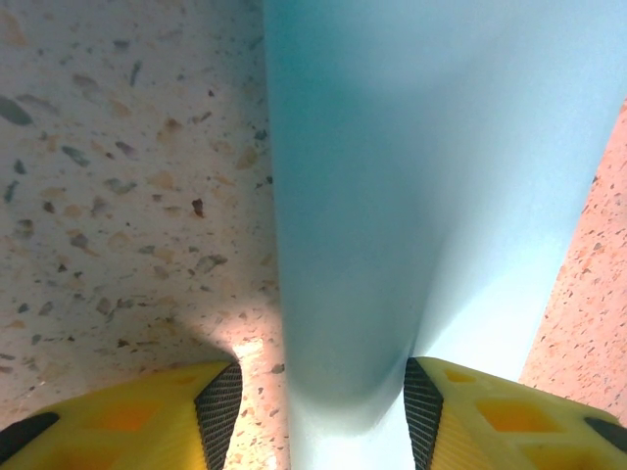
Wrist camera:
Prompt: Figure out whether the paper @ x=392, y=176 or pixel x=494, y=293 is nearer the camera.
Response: The paper @ x=392, y=176

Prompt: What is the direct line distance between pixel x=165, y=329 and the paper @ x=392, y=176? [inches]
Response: 2.2 inches

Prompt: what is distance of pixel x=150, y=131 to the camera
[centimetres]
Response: 6.0 centimetres

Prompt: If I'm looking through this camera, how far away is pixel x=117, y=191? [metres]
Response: 0.062 metres

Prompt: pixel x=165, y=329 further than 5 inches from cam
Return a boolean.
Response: False

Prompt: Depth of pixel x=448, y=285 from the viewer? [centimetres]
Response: 9.7 centimetres

